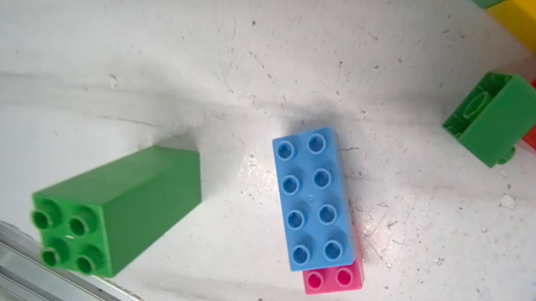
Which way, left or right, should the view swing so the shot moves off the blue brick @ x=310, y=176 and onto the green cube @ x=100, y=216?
left
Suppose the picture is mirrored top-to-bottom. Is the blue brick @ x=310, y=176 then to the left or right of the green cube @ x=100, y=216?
right
